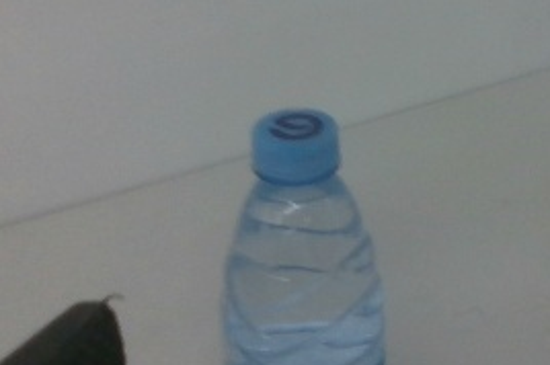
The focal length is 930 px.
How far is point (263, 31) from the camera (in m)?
0.615
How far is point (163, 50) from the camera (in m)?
0.585
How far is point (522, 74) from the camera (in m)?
0.747
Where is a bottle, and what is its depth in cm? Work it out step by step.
Position in the image: (306, 310)
Endpoints: (224, 294), (382, 294)
Size in the image = 382 − 224 = 158 px
Real size ≈ 6.1 cm
Distance = focal length × real size / size in the image = 930 × 6.1 / 158 = 35.9 cm
